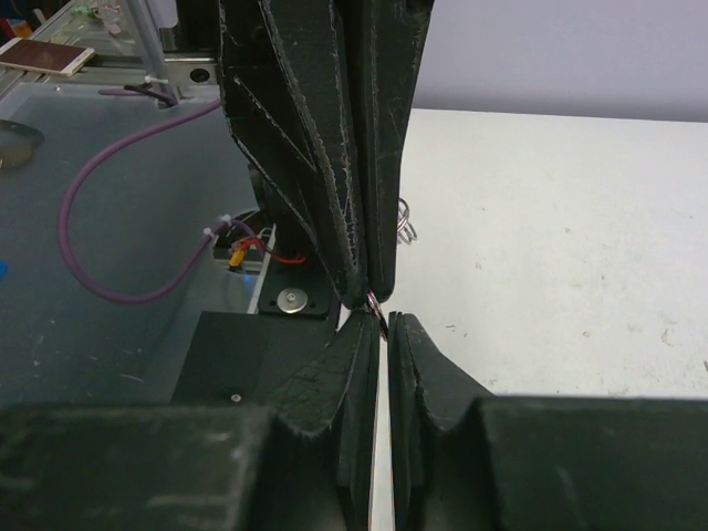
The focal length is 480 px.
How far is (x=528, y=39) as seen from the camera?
609 millimetres

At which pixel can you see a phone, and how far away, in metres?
(38, 55), 0.814 metres

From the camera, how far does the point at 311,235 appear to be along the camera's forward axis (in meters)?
0.150

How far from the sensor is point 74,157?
64.9 centimetres

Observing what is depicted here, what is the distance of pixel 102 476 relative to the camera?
3.1 centimetres

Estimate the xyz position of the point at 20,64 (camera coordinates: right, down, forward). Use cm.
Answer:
(-52.8, -31.9, 79.9)

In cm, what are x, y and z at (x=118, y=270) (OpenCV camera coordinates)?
(-24.6, 0.5, 52.4)

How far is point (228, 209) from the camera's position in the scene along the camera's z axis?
1.879 feet

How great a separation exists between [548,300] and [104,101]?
2.214 ft

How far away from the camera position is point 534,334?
0.447 metres

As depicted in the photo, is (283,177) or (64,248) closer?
(283,177)

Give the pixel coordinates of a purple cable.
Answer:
(117,297)

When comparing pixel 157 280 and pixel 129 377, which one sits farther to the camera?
pixel 157 280

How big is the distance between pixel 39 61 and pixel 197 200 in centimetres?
46.0

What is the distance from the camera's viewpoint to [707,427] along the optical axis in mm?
30

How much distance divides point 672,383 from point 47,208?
2.274 feet

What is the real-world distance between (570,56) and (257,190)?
472mm

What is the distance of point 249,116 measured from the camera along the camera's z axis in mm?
155

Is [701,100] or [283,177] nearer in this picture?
[283,177]
